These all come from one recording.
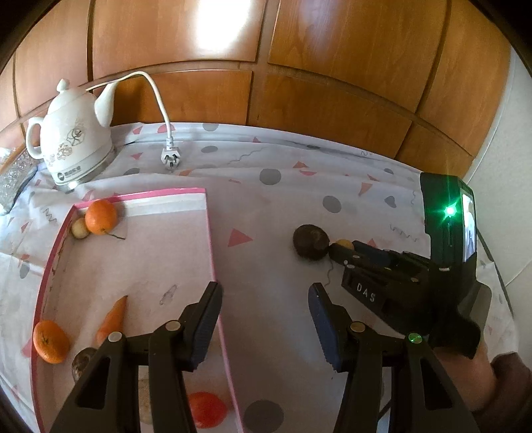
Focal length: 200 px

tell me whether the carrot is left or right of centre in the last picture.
left
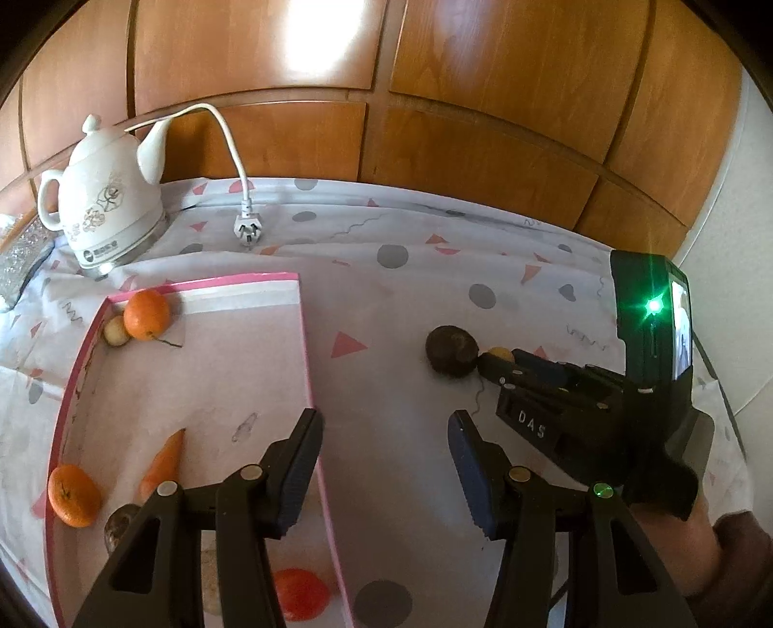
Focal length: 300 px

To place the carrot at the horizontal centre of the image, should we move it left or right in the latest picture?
right
